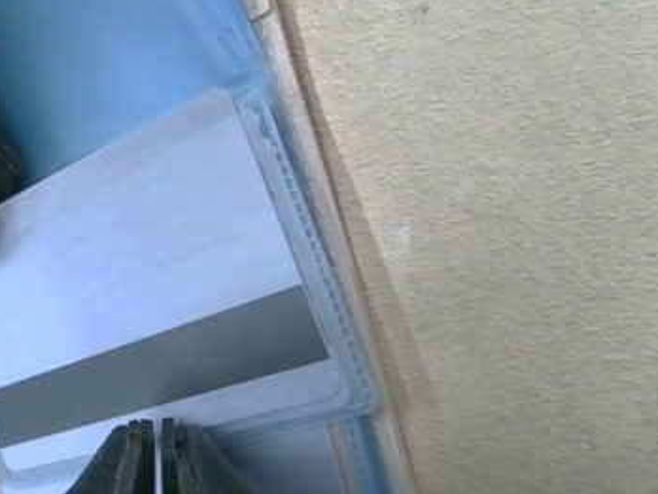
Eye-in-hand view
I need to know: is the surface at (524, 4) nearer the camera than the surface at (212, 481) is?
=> No.
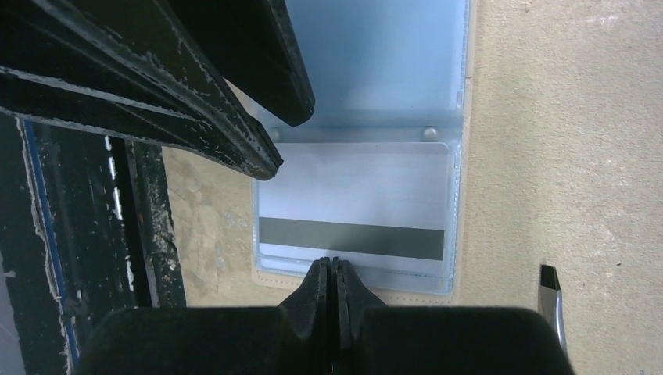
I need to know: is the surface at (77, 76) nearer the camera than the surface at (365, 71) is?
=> Yes.
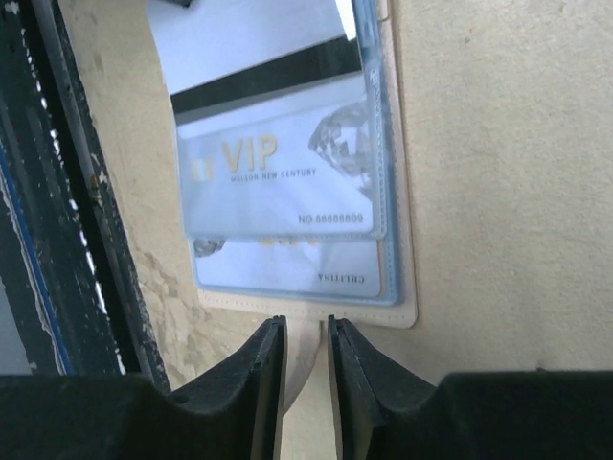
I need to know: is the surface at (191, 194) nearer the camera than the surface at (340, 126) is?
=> No.
